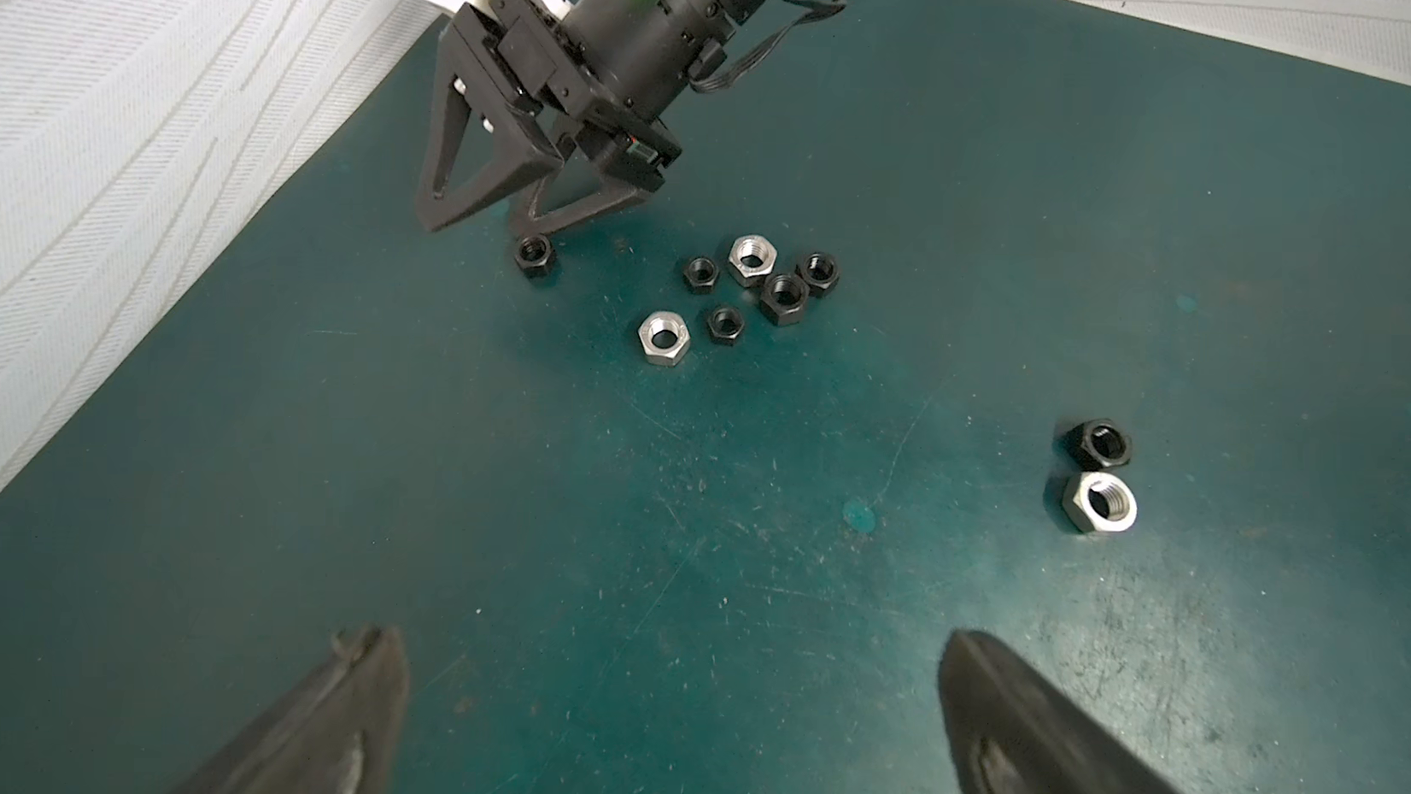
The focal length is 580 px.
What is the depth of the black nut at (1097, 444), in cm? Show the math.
True size: about 2.9 cm
Opposite edges: (1070, 447), (1131, 442)
Size in pixels = sqrt((1131 - 1070)^2 + (447 - 442)^2) = 61 px
Depth = focal length * true size / size in pixels = 580 * 2.9 / 61 = 27.6 cm
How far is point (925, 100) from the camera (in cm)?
35.9
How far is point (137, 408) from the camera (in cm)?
29.6
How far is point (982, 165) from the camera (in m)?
0.34
